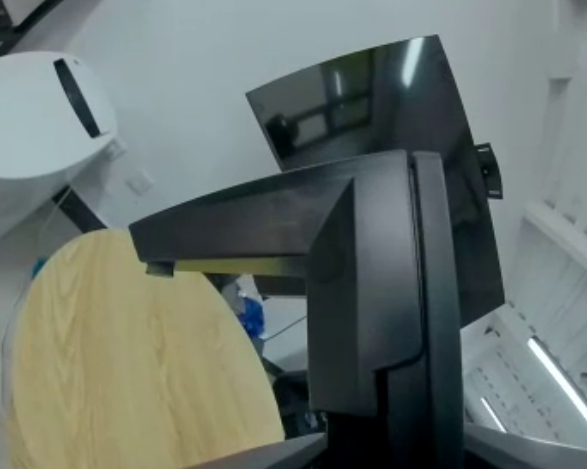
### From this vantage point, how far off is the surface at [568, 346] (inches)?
55.0 in

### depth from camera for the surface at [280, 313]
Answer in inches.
67.5 in

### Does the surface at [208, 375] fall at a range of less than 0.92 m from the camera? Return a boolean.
True

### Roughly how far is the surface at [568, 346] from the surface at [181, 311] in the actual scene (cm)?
304.6 cm

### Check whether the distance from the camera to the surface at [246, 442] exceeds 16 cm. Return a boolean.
True

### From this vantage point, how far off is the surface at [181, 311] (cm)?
46.8 cm

